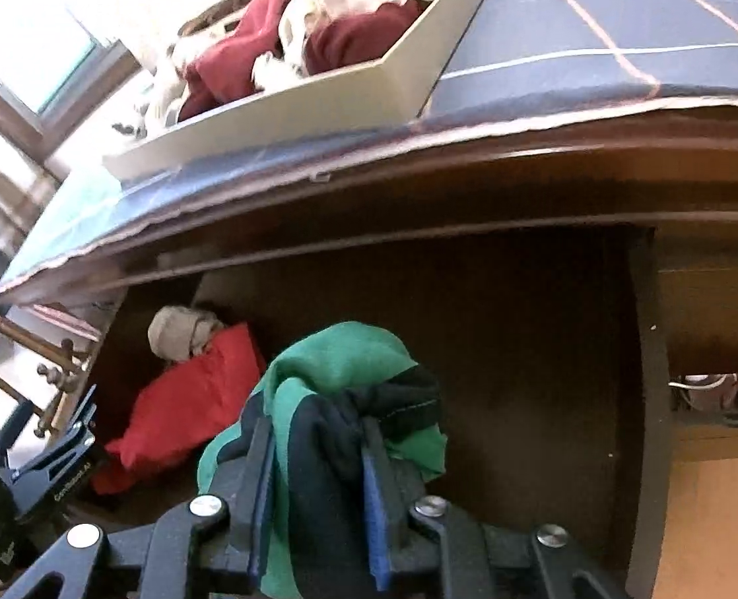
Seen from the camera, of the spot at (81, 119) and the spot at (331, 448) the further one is the spot at (81, 119).
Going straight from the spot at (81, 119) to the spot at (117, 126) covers 96 cm.
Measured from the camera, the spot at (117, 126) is 28 cm away.
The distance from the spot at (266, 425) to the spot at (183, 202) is 15 cm.
